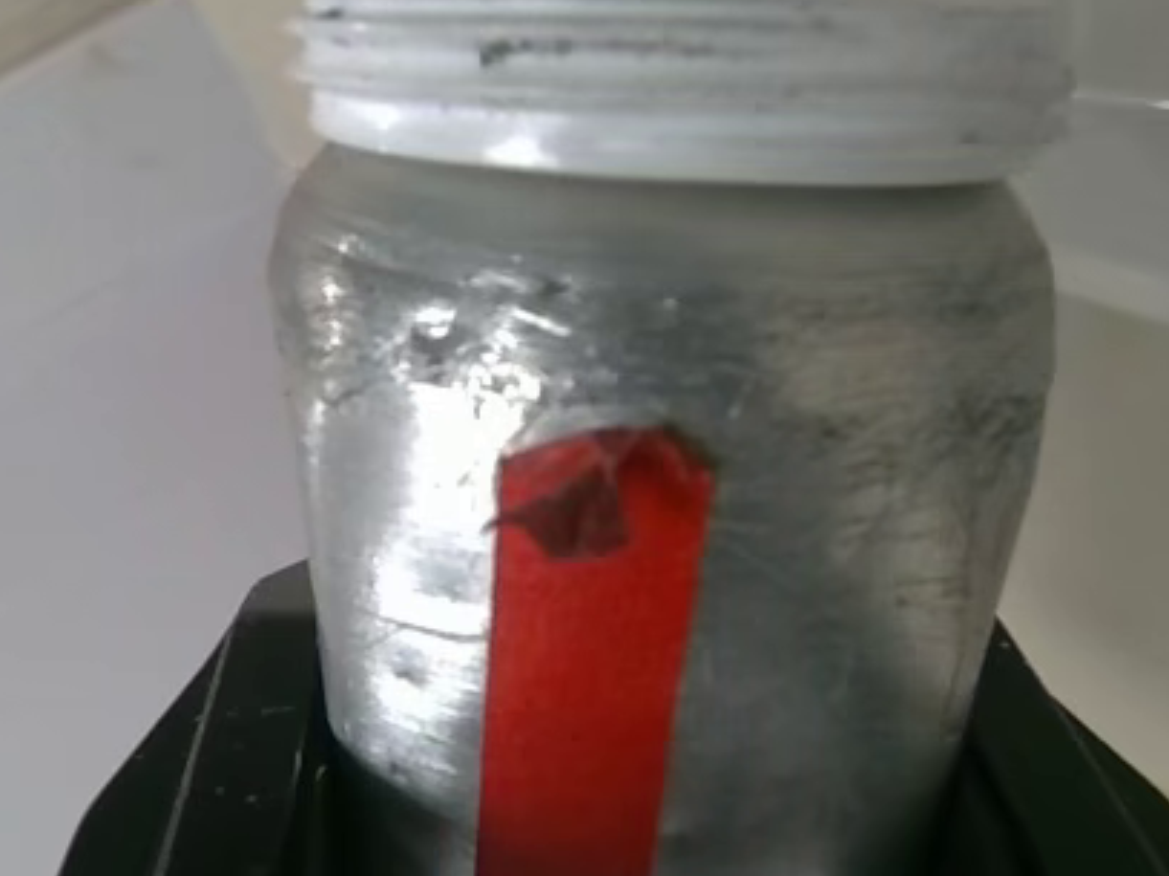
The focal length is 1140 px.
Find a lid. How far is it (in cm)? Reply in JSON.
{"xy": [656, 78], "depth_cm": 5.2}
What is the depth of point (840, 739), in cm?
6.0
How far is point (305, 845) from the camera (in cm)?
6.4
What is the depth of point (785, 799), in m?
0.061
